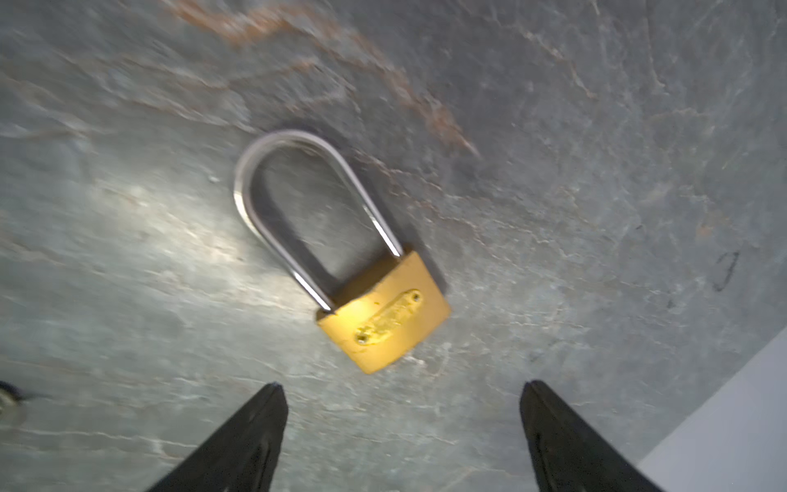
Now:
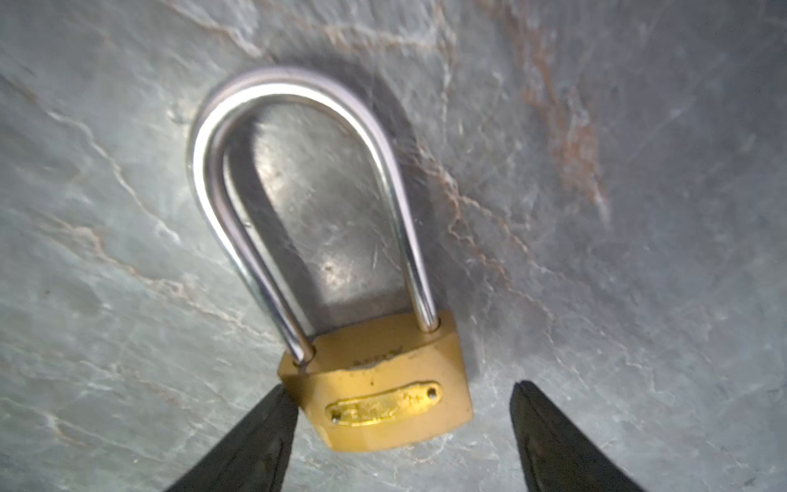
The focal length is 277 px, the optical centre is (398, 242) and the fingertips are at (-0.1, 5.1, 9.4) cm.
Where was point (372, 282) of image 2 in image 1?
[356, 243]
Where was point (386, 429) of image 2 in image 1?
[397, 336]
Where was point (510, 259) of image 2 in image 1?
[433, 198]
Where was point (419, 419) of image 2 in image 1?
[415, 321]
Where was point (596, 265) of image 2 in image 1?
[485, 183]
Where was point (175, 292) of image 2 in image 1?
[232, 297]
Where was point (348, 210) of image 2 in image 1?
[327, 201]
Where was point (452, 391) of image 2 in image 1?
[429, 292]
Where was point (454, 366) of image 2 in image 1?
[423, 275]
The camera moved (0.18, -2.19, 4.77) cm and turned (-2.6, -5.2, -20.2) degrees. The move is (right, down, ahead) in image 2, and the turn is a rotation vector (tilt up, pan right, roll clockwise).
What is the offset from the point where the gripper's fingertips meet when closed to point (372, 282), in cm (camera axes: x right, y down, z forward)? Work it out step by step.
In image 1: (356, 243)
Lens distortion: small
Without the rotation = (356, 243) rotated by (2.6, 5.2, 20.2) degrees = (385, 221)
Shift in y = 221 − 282 = -61 px
Pixels from centre = 221 − 242 = -21 px
Depth = (focal length × move down − pixels from centre × move ahead) / shift = (277 × (-2.19) − (-21) × 4.77) / (-61) = (-606.63 − (-100.17)) / (-61) = -506.46 / (-61) = 8.3 cm
Right of the camera = (x − centre x) × depth / focal length = (372 − 398) × 8.3 / 277 = -0.8 cm
Down from the camera = (y − centre y) × depth / focal length = (282 − 242) × 8.3 / 277 = 1.2 cm
From the fingertips = (right, down, depth) − fingertips = (-0.8, 1.2, 8.3) − (-0.1, 5.1, 9.4) = (-0.7, -3.9, -1.1) cm
Is that point where the fingertips would close? no
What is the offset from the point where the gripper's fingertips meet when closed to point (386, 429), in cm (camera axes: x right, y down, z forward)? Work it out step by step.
In image 1: (397, 336)
Lens distortion: small
Without the rotation = (397, 336) rotated by (2.6, 5.2, 20.2) degrees = (392, 321)
Shift in y = 321 − 429 = -108 px
Pixels from centre = 321 − 242 = 79 px
Depth = (focal length × move down − pixels from centre × move ahead) / shift = (277 × (-2.19) − 79 × 4.77) / (-108) = (-606.63 − 376.83) / (-108) = -983.46 / (-108) = 9.1 cm
Right of the camera ≈ -0.4 cm
Down from the camera ≈ 5.8 cm
From the fingertips = (right, down, depth) − fingertips = (-0.4, 5.8, 9.1) − (-0.1, 5.1, 9.4) = (-0.3, 0.7, -0.3) cm
Is that point where the fingertips would close? yes
